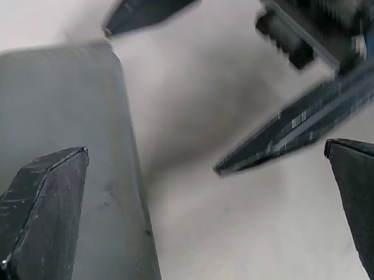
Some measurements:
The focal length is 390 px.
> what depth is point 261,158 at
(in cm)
13.4 centimeters
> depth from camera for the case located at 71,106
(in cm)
17.3 centimeters
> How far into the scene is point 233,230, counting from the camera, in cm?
16.9 centimeters
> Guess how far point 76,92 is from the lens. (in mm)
177 millimeters
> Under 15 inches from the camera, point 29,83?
yep
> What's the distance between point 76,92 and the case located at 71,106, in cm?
0.8 centimeters
